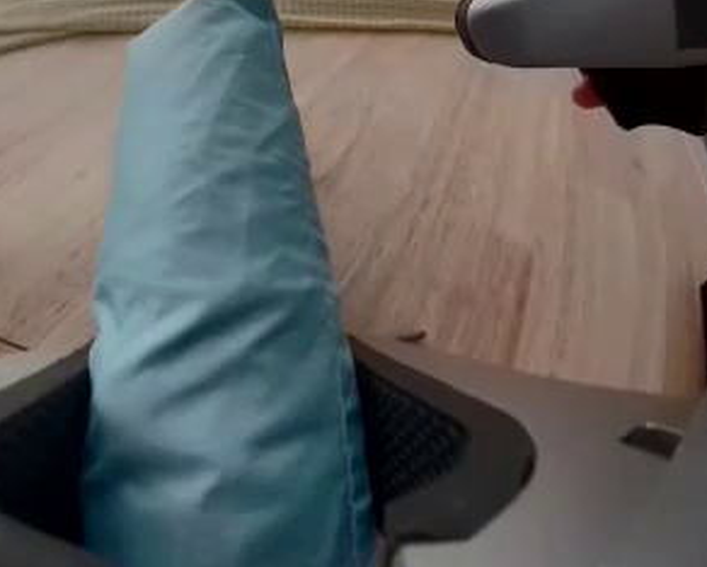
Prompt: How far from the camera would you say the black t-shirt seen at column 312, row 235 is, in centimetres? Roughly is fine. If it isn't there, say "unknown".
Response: unknown

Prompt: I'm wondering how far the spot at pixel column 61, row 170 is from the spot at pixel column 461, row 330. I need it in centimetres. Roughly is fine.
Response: 19cm.

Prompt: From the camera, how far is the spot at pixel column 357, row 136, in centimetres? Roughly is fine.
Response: 19cm.

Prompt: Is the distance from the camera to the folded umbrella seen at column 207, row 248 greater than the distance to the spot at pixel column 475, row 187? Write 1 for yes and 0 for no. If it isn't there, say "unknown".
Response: 0

